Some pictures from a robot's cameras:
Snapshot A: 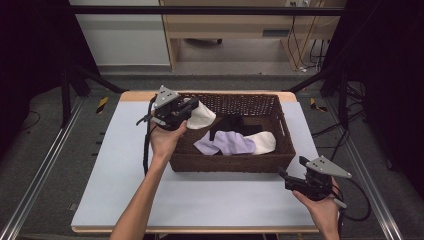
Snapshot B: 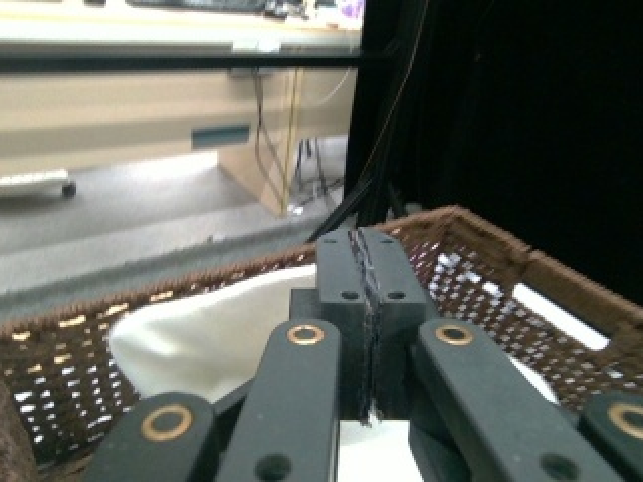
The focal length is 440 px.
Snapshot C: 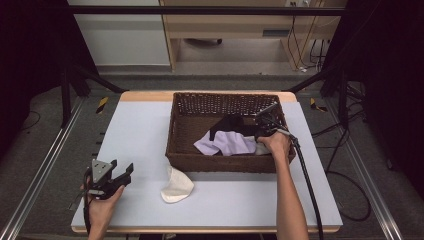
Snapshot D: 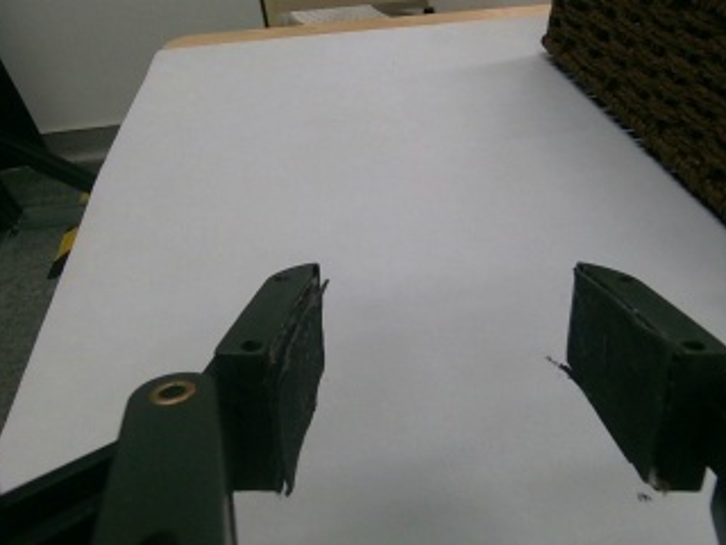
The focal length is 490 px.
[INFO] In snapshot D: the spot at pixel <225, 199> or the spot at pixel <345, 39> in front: spot at pixel <225, 199>
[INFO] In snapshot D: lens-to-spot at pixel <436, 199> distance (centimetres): 22.3
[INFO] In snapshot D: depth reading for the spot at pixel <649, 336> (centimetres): 7.5
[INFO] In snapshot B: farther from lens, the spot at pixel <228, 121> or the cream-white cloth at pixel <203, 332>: spot at pixel <228, 121>
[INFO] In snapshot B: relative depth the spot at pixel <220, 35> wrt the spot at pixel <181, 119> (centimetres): -24.7
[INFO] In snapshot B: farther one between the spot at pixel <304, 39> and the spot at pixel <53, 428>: spot at pixel <304, 39>
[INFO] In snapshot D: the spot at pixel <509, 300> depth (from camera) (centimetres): 17.8
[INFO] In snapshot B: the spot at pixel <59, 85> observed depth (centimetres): 110.1
